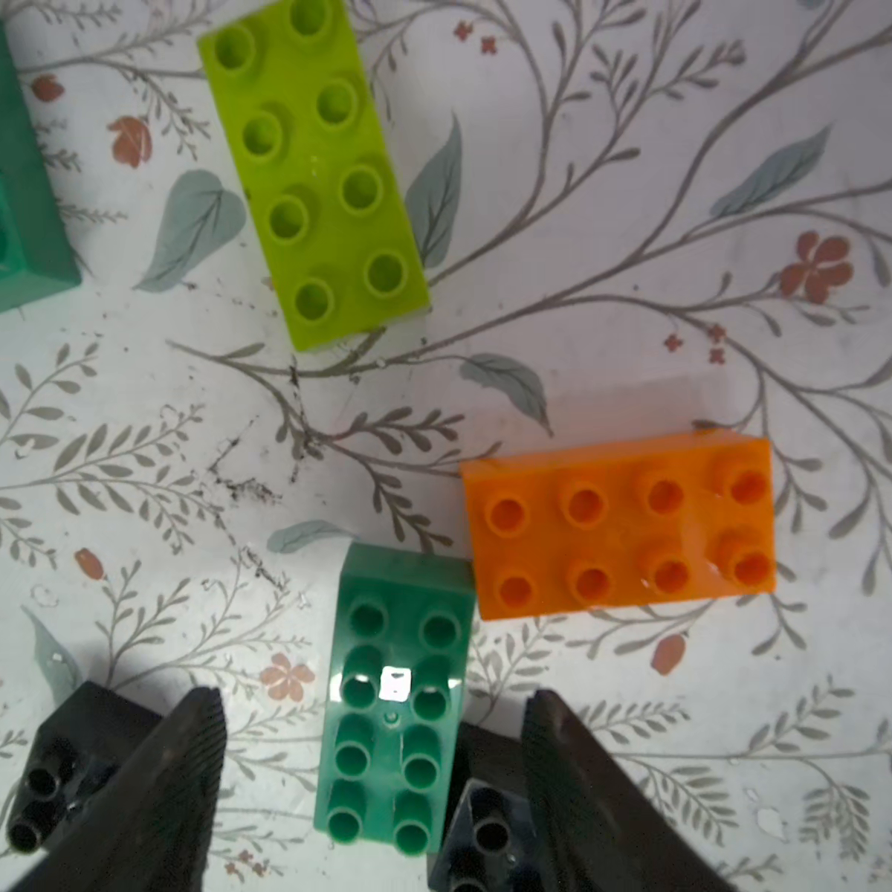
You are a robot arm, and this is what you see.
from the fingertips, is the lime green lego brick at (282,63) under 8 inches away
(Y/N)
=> Y.
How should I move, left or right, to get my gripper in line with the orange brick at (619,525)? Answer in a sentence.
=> To line up with the orange brick at (619,525), the gripper must shift right.
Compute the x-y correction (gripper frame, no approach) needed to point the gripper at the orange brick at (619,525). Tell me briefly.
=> Move 2.1 inches to the right and 0.9 inches up.
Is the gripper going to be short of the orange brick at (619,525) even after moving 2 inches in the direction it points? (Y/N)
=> N.
